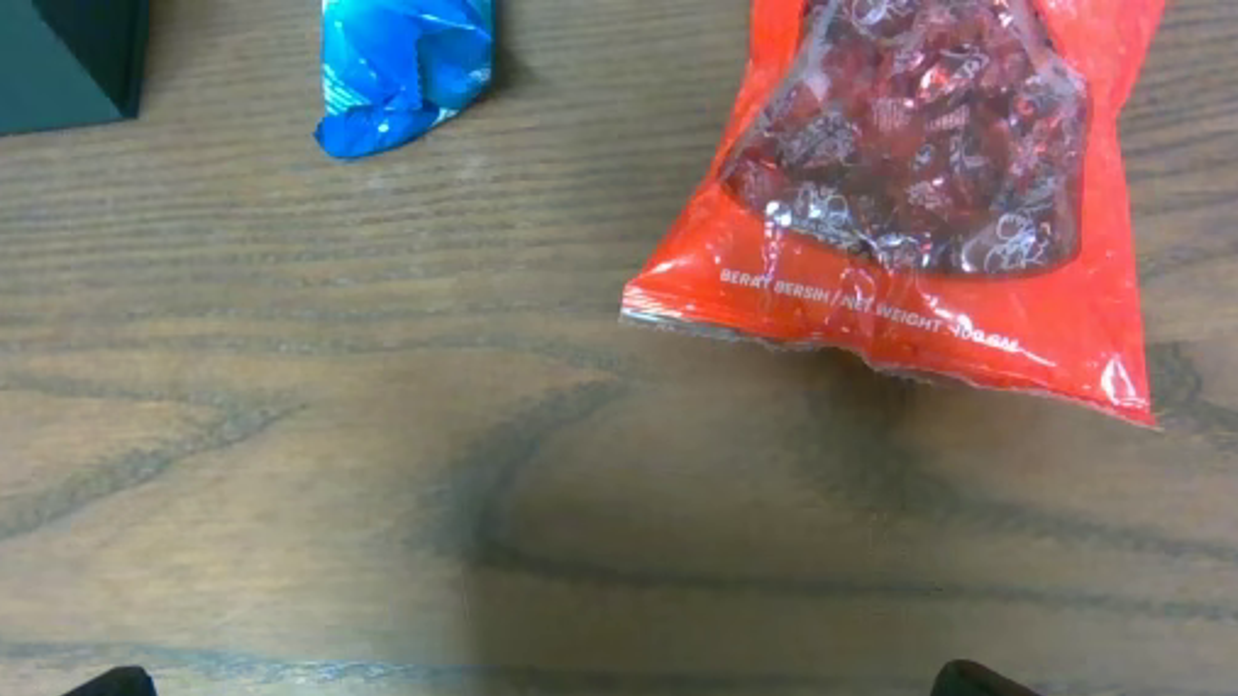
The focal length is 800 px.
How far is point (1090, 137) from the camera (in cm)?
17.3
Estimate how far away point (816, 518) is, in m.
0.18
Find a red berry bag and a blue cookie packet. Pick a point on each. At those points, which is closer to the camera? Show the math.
Red berry bag: pixel (899, 230), depth ≈ 16.9 cm
Blue cookie packet: pixel (406, 47), depth ≈ 19.2 cm
Compare the depths: 16.9 < 19.2
Closer to the camera: red berry bag
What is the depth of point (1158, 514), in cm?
17.4
